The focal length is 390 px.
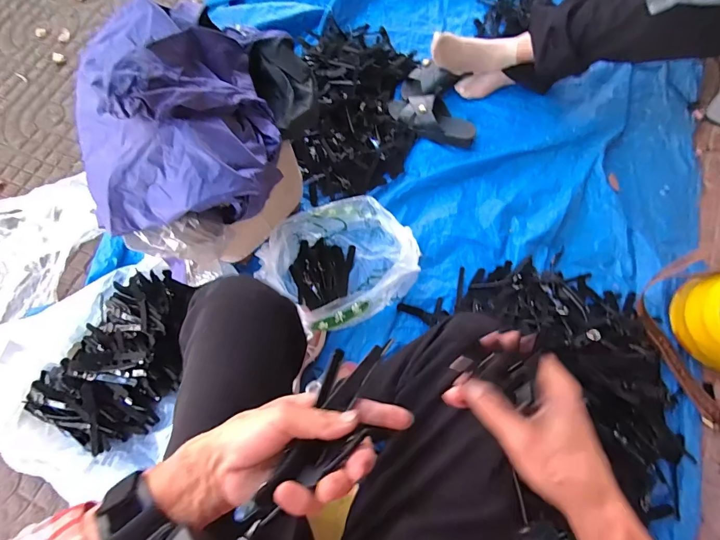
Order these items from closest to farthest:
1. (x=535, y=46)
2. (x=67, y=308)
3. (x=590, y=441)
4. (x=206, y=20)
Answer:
(x=590, y=441)
(x=206, y=20)
(x=67, y=308)
(x=535, y=46)

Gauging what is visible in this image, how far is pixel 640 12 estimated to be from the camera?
79.0 cm

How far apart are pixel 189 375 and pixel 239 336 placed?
0.06m

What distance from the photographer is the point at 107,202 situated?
1.787 ft

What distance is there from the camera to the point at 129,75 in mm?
483

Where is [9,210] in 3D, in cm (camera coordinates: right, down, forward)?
(-85.2, -14.3, 93.5)

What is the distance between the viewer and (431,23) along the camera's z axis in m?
1.15

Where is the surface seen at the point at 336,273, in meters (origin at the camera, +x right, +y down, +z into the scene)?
(-0.052, 0.008, 0.838)

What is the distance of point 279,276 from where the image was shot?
0.77 metres

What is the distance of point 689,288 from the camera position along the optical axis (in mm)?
726

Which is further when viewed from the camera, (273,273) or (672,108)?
(672,108)

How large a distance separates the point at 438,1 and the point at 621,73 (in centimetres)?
55.9

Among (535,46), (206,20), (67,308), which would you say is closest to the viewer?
(206,20)

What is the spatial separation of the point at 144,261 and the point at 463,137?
78.5 cm

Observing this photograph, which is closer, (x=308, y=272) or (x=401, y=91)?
(x=308, y=272)

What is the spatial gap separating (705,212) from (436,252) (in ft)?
2.07

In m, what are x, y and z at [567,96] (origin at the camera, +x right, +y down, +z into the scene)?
(0.546, -0.456, 1.011)

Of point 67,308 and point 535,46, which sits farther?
point 535,46

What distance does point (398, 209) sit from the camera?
2.966 ft

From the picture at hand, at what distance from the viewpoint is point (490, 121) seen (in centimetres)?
99.9

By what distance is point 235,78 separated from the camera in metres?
0.63

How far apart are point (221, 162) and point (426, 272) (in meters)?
0.50

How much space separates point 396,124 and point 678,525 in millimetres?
980
